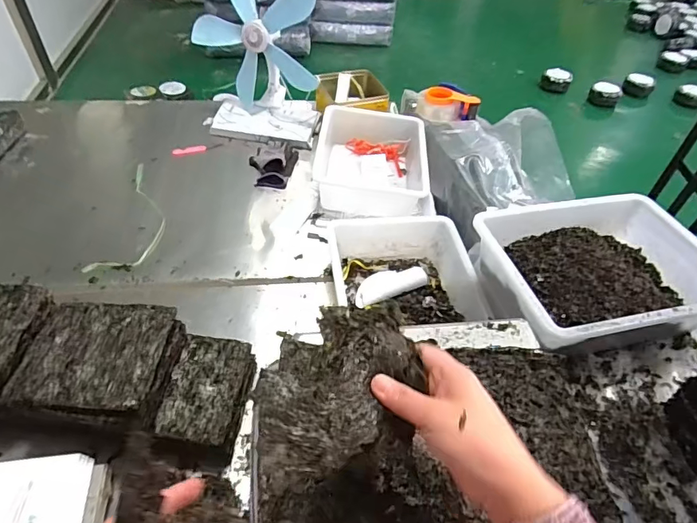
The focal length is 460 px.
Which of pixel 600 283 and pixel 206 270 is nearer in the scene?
pixel 600 283

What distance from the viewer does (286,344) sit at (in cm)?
50.6

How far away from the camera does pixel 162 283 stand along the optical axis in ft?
3.210

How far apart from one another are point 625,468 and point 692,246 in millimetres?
408

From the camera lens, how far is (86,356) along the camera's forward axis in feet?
2.253

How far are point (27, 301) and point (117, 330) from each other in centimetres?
17.3

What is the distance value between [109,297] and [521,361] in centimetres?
80.3

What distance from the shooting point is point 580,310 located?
27.26 inches

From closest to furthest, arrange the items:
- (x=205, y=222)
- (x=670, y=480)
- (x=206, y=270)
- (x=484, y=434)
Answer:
(x=484, y=434), (x=670, y=480), (x=206, y=270), (x=205, y=222)

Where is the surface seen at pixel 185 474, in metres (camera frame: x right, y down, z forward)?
(-0.253, 0.331, 0.713)

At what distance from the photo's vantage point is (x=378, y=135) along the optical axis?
1.313 metres

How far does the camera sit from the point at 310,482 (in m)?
0.419

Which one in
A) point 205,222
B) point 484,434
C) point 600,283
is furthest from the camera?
point 205,222

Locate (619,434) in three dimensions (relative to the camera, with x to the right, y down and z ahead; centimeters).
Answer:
(37.9, 24.1, 64.0)

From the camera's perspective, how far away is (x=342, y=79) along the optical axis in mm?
1424

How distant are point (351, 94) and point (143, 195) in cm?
70.1

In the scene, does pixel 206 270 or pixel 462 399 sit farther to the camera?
pixel 206 270

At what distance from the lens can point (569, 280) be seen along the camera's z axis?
727 millimetres

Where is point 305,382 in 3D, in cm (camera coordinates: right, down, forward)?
(-3.4, 9.4, 35.7)

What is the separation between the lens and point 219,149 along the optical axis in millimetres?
1334

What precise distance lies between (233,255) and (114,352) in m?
0.399

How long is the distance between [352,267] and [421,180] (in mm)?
291

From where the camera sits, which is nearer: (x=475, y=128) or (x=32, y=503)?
(x=32, y=503)
